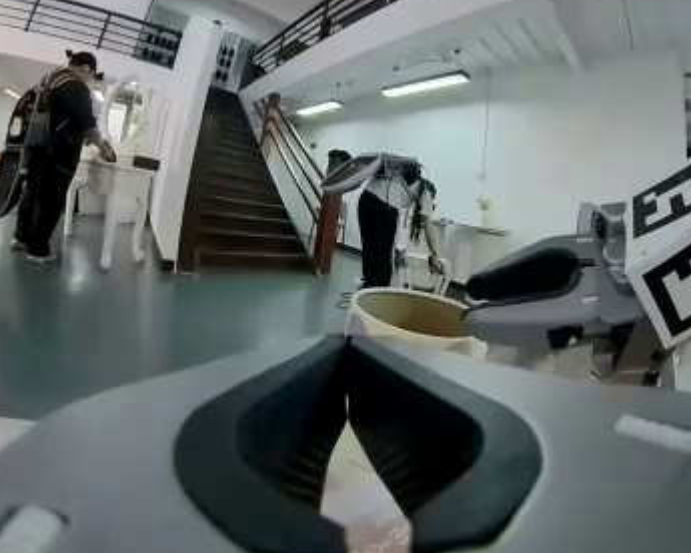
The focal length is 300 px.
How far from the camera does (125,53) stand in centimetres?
355.9

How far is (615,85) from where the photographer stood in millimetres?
1827

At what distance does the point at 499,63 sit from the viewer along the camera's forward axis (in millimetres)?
2558

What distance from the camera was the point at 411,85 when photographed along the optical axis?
2753 mm

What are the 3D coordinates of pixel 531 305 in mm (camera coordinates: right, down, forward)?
(125, 25, 191)

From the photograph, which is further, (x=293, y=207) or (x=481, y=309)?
(x=293, y=207)

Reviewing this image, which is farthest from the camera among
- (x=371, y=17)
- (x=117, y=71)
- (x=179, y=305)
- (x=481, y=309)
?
(x=117, y=71)

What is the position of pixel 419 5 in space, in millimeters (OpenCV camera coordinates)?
(678, -2294, 1871)

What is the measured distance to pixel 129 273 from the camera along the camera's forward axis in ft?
6.536

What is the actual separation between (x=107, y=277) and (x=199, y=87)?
1.591 metres

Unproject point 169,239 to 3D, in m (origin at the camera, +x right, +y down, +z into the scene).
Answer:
(-1.414, -0.239, 2.222)

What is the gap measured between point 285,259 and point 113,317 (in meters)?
1.792

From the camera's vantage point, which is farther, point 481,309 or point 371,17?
point 371,17

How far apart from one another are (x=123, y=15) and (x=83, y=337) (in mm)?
5612

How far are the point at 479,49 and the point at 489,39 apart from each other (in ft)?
0.716

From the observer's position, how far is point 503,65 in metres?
2.555

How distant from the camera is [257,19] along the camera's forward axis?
4.468 m

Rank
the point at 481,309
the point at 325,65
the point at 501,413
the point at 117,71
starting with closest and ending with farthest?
the point at 501,413 → the point at 481,309 → the point at 325,65 → the point at 117,71

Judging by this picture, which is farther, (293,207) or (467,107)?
(293,207)

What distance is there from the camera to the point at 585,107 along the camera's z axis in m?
2.078

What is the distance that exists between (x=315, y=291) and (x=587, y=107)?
10.028 ft

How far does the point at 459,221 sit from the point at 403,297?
9.981ft

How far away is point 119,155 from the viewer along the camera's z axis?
186.8 cm
